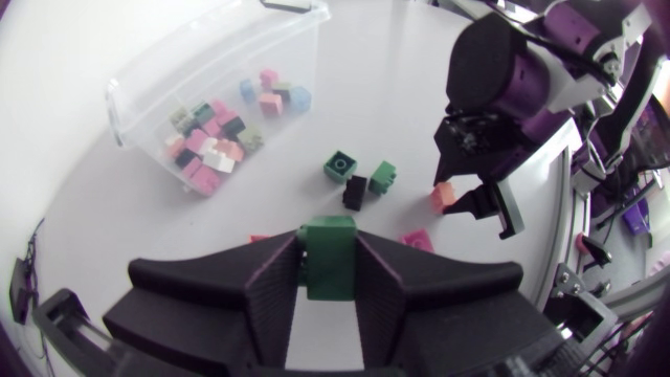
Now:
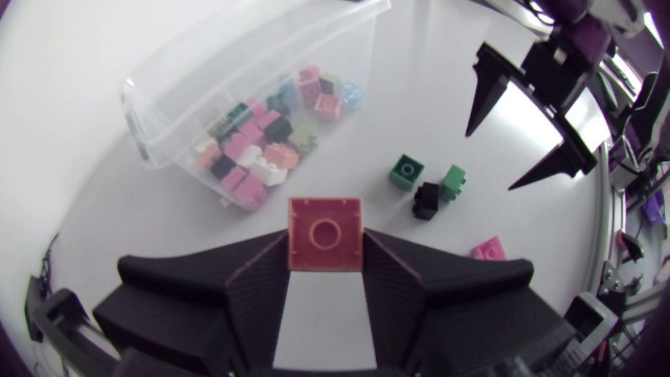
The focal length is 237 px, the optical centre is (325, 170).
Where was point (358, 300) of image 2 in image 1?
hidden
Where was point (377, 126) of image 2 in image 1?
[321, 126]
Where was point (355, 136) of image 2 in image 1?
[300, 134]
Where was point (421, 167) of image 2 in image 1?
[353, 162]
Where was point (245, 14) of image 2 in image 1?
[212, 25]
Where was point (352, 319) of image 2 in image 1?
hidden
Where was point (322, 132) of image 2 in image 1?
[273, 130]
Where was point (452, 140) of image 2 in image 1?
[391, 140]
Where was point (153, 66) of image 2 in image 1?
[133, 69]
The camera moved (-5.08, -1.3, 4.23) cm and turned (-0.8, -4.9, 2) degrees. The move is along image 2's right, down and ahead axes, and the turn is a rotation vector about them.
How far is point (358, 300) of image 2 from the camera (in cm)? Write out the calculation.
Match in image 1: hidden, so can't triangulate
Estimated depth ~ 21.5 cm
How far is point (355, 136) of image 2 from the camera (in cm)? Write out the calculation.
Match in image 1: (300, 134)
Lens distortion: small
Corrected for the turn = (300, 134) rotated by (0.8, 4.9, -2) degrees = (319, 131)
Shift in x = 319 - 355 = -36 px
Pixels from centre = 319 - 325 = -6 px
Depth = (focal length * move right - pixels from centre * move ahead) / shift = (237 * (-5.08) - (-6) * 4.23) / (-36) = (-1203.96 - (-25.38)) / (-36) = -1178.58 / (-36) = 32.7 cm
